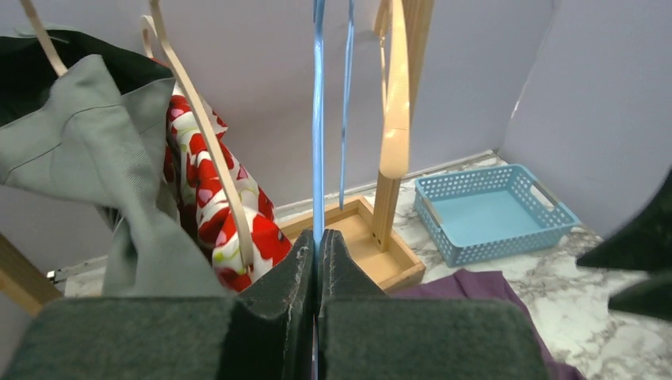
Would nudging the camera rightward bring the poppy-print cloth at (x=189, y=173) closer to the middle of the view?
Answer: No
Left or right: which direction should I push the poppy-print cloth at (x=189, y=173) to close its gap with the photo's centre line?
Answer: Right
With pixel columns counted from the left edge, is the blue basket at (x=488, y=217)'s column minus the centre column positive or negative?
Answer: Positive
